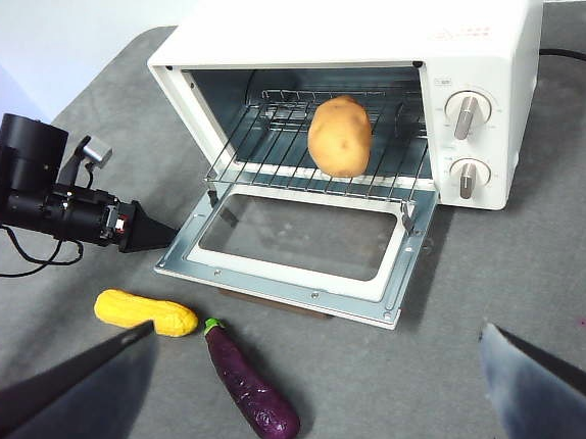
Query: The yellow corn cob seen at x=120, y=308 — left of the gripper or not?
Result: Yes
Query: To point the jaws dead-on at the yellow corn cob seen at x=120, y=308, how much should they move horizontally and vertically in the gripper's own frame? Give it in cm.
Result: It's 22.2 cm left and 18.2 cm down.
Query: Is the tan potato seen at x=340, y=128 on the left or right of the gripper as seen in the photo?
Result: Right, that's it.
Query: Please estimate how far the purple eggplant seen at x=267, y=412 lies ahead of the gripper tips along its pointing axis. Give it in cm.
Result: Something like 20.2 cm.
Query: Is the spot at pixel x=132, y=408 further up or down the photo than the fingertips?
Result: The spot at pixel x=132, y=408 is further down in the photo.
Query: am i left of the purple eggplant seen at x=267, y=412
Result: No
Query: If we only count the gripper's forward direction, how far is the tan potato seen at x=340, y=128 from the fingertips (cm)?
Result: 33.1 cm forward.
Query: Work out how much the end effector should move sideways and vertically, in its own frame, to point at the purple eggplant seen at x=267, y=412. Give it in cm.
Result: It's 4.5 cm left and 20.7 cm down.
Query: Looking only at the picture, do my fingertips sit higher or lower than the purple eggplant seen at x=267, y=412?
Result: The fingertips are higher in the picture.
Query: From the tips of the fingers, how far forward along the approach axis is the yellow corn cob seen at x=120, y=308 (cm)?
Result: It's 33.9 cm.
